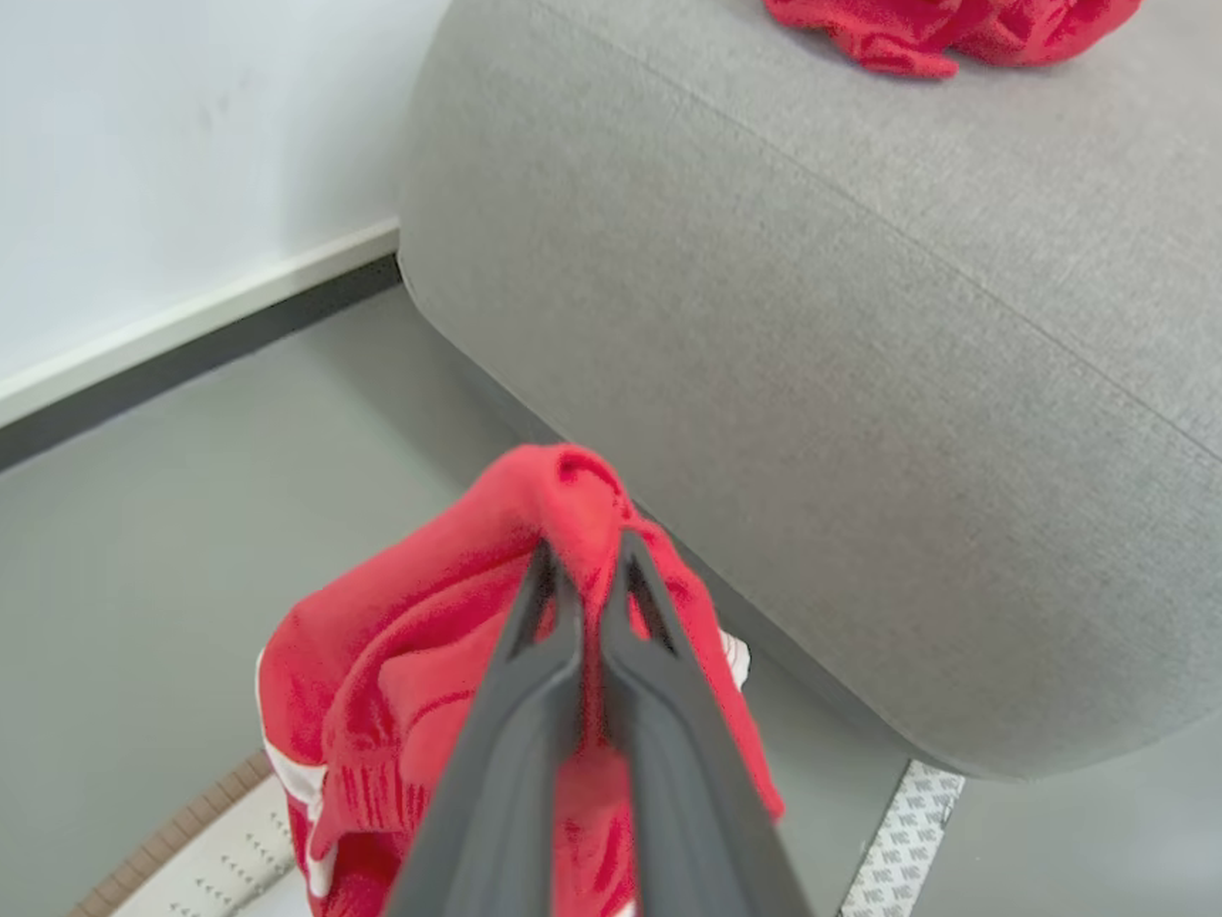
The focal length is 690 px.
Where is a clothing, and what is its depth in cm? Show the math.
Pixel: (1018, 12)
Edge pixels: (773, 15), (1128, 15)
Span in pixels = 1128 - 773 = 355 px
True span ≈ 16.6 cm
Depth = focal length × true span / span in pixels = 690 × 16.6 / 355 = 32.3 cm
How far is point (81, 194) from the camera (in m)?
0.407
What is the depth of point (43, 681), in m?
0.418
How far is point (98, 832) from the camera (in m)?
0.379
